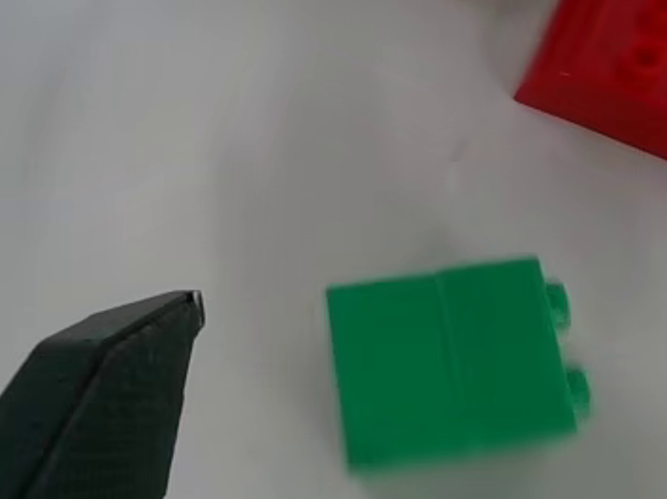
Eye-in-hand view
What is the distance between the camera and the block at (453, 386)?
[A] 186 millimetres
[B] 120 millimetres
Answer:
[B]
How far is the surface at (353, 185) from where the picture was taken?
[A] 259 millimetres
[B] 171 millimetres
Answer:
[B]
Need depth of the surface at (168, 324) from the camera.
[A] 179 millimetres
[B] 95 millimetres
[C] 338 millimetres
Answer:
[B]
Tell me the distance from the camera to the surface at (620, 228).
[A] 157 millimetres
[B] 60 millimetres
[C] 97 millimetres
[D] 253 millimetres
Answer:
[A]
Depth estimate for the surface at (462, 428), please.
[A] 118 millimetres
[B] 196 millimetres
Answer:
[A]
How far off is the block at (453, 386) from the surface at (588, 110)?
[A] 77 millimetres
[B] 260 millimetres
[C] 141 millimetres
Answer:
[A]
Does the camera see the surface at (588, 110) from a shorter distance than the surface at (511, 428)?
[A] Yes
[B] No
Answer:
[B]
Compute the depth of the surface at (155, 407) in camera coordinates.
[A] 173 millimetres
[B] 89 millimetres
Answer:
[B]
